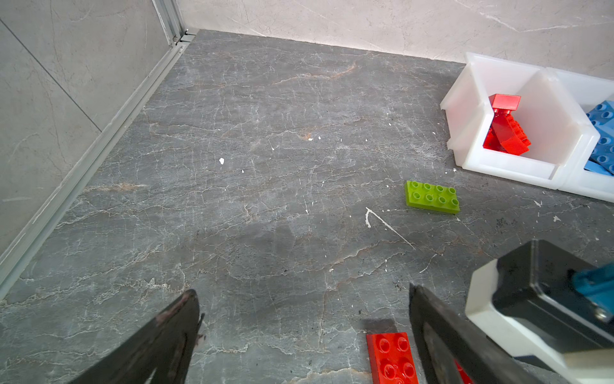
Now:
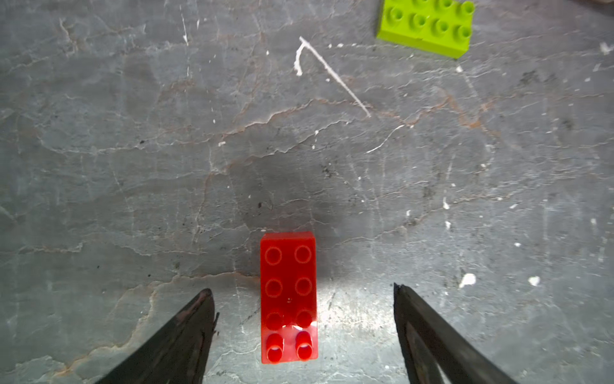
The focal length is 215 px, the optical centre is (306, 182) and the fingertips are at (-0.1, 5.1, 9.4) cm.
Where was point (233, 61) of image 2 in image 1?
[332, 221]
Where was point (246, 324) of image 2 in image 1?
out of view
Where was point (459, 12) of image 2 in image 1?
[448, 192]
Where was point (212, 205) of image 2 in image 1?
[329, 313]
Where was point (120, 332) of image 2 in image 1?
out of view
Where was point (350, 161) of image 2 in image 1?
[411, 279]
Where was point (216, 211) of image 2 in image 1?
[332, 317]
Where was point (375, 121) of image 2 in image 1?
[419, 252]
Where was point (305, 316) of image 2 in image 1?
out of view
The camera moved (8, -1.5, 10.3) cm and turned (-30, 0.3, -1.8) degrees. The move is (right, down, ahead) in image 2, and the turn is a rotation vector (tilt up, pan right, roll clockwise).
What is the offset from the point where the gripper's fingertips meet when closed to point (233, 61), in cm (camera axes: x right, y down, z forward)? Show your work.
Same point in image 1: (332, 221)
Lens distortion: small
Without the rotation = (332, 221) rotated by (30, -0.3, 1.8) degrees = (333, 106)
Parallax in x = 333 - 233 = 100 px
Pixels from centre = 333 - 306 = 27 px
Depth = (focal length × move right - pixels from centre × move ahead) / parallax = (215 × 8 - 27 × 10.3) / 100 = (1720 - 278.1) / 100 = 1441.9 / 100 = 14.4 cm
Right of the camera ≈ -4.9 cm
Down from the camera ≈ -7.6 cm
Offset = (right, down, depth) - fingertips = (-4.9, -7.6, 14.4) - (-0.1, 5.1, 9.4) = (-4.8, -12.7, 5.0) cm
Between the fingers? no
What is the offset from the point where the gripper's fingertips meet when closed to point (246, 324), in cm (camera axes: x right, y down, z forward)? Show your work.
Same point in image 1: out of view, so can't triangulate
Depth ≈ 13.6 cm
Right of the camera ≈ -3.8 cm
Down from the camera ≈ 8.4 cm
Offset = (right, down, depth) - fingertips = (-3.8, 8.4, 13.6) - (-0.1, 5.1, 9.4) = (-3.7, 3.3, 4.2) cm
Between the fingers? no
